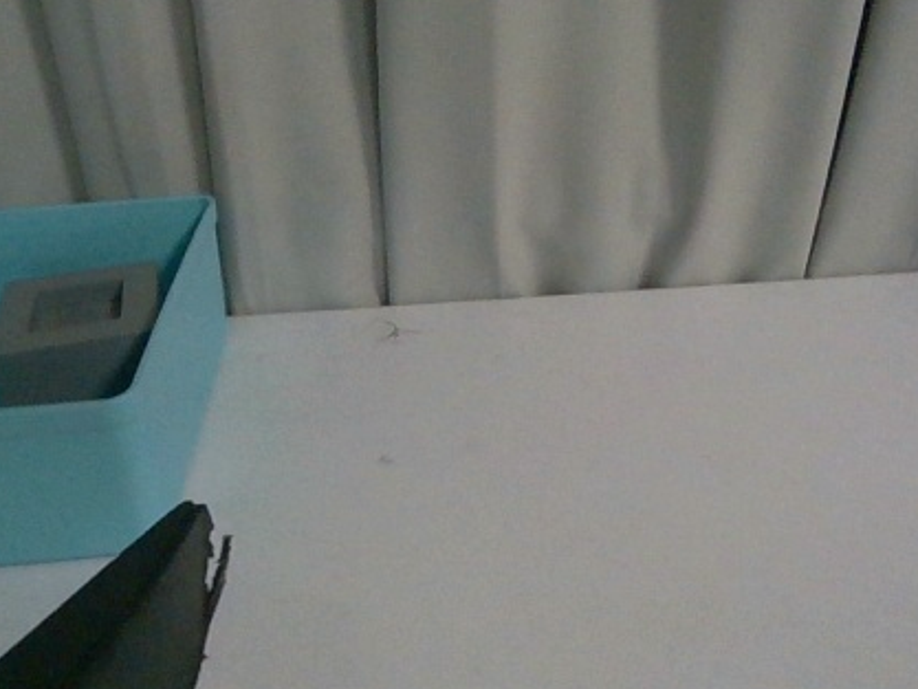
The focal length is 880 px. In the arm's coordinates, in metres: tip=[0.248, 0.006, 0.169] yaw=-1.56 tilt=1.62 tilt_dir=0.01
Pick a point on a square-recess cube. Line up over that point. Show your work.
Square-recess cube: pixel (67, 335)
Going straight down, the gripper lands: below the picture
Error right in the picture ≈ -0.233 m
Error up in the picture ≈ 0.340 m
Picture right, in the arm's axes = (cos(yaw), sin(yaw)) = (cos(-1.56), sin(-1.56)) = (0.011, -1.000)
Picture up, in the arm's axes = (-sin(yaw), cos(yaw)) = (1.000, 0.011)
Move = error right × picture right + error up × picture up = -0.233 × (0.011, -1.000) + 0.340 × (1.000, 0.011) = (0.337, 0.237) m
Target = tip + move = (0.248, 0.006) + (0.337, 0.237) = (0.585, 0.243) m
Distance to move = √(0.337² + 0.237²) = 0.412 m
Lined up to begin with (within 0.02 m)? 0.412 ≥ 0.02, so no
